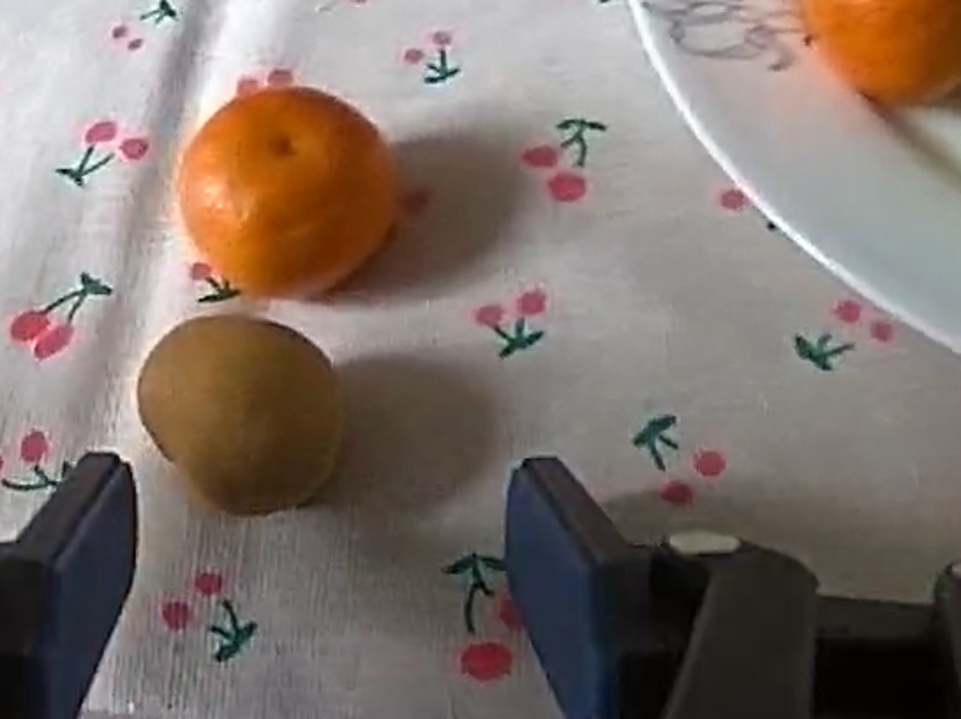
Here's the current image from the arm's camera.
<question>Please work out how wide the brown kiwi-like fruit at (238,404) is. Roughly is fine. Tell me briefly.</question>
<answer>It's about 1 inch across.</answer>
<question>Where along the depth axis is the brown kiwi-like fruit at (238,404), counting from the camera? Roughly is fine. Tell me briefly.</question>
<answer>That's 7 inches.</answer>
